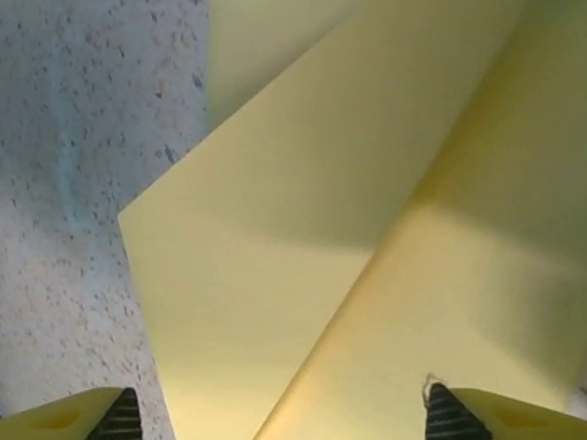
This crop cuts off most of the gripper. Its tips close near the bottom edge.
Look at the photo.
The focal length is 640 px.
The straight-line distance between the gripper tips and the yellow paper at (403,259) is 3.8 cm.
